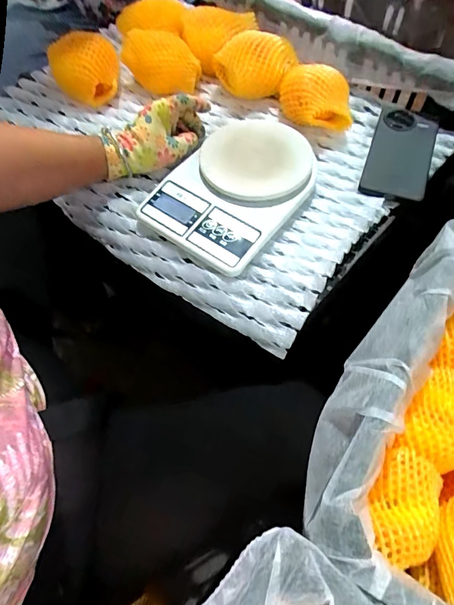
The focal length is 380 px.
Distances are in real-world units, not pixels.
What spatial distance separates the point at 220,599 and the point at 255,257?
0.305m

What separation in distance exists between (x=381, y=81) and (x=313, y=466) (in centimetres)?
50.2

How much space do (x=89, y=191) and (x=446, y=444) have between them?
0.490m

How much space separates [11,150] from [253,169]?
11.01 inches

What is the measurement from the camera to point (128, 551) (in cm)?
36.6

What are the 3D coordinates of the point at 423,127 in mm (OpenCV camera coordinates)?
(261, -232, 505)

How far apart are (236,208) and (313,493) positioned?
295mm

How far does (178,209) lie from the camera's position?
442 mm

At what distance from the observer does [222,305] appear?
1.338 ft

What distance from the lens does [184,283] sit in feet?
1.400

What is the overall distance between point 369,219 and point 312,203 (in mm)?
69

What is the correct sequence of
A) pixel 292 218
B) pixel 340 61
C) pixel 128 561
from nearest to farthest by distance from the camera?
pixel 128 561 < pixel 292 218 < pixel 340 61

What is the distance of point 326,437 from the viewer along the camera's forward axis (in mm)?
315

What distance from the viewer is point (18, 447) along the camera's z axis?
251 millimetres

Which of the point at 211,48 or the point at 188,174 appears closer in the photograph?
the point at 188,174

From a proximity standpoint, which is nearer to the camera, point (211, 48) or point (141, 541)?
point (141, 541)

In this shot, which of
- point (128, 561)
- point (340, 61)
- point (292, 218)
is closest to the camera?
point (128, 561)

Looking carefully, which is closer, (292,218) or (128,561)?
(128,561)

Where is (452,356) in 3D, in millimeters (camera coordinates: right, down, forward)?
(239, 58, 403)

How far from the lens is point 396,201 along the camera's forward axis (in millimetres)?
454

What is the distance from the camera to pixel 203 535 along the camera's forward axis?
386mm

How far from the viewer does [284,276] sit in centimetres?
41.0

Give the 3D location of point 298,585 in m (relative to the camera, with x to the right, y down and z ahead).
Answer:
(0.046, 0.182, 0.245)
